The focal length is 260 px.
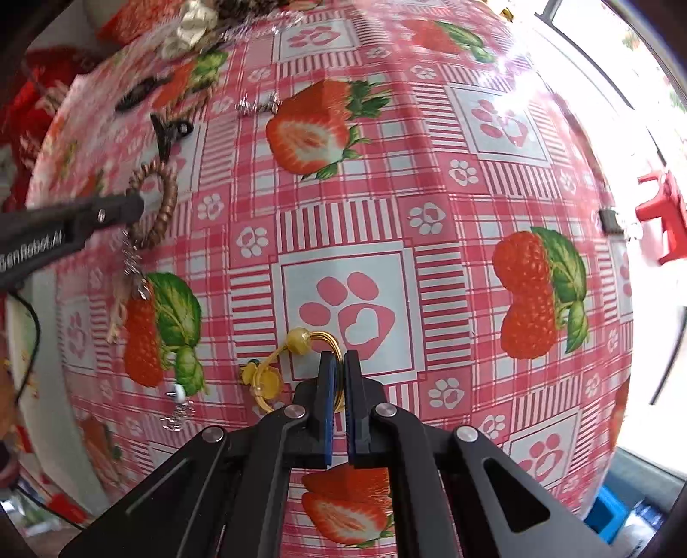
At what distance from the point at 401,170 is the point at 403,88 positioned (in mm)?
72

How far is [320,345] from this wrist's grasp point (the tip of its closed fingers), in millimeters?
14

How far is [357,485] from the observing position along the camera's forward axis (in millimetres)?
125

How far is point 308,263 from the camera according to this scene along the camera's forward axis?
13.7 centimetres

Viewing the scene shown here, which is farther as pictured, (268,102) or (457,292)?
(268,102)

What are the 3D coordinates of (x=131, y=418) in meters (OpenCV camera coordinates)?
(-0.162, 0.099, 0.144)

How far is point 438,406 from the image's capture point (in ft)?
0.412

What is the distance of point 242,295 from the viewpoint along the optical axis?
0.459 feet

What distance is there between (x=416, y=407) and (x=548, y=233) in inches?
5.30

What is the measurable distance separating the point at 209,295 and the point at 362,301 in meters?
0.088

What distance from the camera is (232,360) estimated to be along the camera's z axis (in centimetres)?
13.8

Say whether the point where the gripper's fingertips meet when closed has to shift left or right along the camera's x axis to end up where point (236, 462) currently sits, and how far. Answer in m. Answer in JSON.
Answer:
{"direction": "left", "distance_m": 0.029}

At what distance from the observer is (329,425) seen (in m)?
0.071

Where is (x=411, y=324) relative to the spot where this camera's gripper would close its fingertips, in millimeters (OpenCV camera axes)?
(37, -20, 1)

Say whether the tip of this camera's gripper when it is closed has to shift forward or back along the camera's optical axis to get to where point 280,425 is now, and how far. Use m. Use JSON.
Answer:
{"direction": "back", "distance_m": 0.062}

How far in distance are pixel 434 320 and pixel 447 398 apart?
0.143ft

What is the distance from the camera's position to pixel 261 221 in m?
0.142

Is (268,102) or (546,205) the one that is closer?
(546,205)

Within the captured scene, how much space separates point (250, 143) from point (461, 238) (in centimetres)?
14.2

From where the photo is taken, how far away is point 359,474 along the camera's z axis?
12.6 cm

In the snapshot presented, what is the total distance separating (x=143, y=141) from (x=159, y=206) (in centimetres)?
8.8

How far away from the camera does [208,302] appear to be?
0.142 metres

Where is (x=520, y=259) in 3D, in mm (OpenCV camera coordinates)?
(107, -19, 126)

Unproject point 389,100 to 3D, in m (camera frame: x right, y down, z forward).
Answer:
(0.035, -0.127, 0.139)
